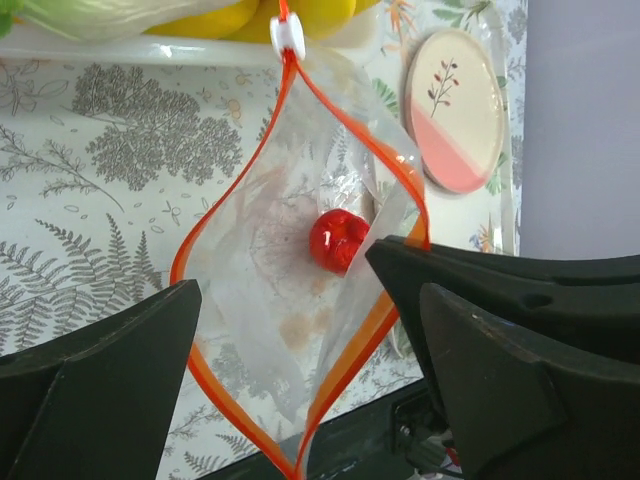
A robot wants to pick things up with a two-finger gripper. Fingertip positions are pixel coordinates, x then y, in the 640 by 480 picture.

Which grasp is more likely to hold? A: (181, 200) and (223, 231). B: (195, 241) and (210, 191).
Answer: A

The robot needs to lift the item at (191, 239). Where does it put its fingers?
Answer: [[200, 194], [225, 215]]

